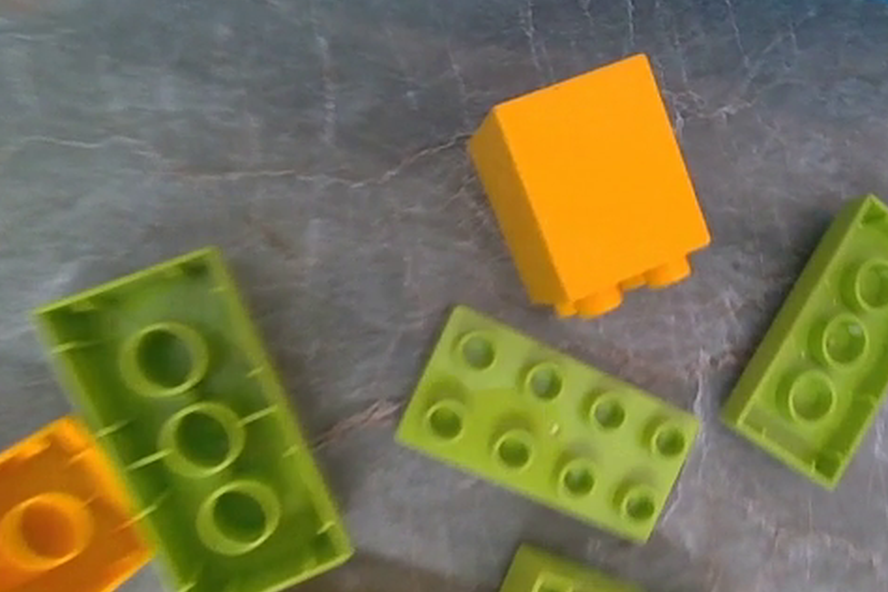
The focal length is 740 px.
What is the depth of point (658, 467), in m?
0.170
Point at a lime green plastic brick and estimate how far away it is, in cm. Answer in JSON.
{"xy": [160, 360], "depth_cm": 13.5}
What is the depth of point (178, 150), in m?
0.149
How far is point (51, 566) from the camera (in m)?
0.130
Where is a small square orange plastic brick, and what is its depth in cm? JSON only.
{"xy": [579, 167], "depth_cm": 13.7}
